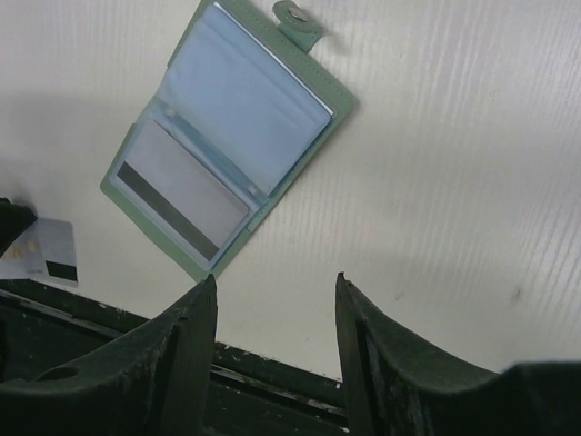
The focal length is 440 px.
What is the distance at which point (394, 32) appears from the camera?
22.4cm

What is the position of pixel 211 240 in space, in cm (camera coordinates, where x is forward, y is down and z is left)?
(27.9, 1.5, 5.0)

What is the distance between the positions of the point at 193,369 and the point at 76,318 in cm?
28.4

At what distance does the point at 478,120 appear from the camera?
220 mm

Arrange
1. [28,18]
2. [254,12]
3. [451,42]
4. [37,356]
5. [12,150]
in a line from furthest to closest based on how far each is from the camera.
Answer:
1. [37,356]
2. [12,150]
3. [28,18]
4. [254,12]
5. [451,42]

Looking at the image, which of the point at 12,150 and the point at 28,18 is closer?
the point at 28,18

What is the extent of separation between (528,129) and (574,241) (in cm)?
6.1

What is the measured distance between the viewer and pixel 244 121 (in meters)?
0.252

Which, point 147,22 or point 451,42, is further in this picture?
point 147,22

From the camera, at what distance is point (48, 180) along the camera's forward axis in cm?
32.3

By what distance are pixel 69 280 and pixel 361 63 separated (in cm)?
27.0

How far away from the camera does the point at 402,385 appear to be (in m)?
0.062

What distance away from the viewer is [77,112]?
30.1 cm

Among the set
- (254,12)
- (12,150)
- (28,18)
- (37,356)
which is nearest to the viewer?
(254,12)

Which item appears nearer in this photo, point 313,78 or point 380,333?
point 380,333

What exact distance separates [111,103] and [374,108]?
17.3 centimetres

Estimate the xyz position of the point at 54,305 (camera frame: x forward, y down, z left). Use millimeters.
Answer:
(354, 72, 193)

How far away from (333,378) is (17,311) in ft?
0.917

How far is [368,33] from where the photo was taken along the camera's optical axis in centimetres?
22.8

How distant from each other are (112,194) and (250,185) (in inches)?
4.17

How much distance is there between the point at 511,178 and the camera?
0.220 meters

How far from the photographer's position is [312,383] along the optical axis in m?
0.288

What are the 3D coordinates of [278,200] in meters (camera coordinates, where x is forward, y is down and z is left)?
(0.265, -0.010, 0.007)
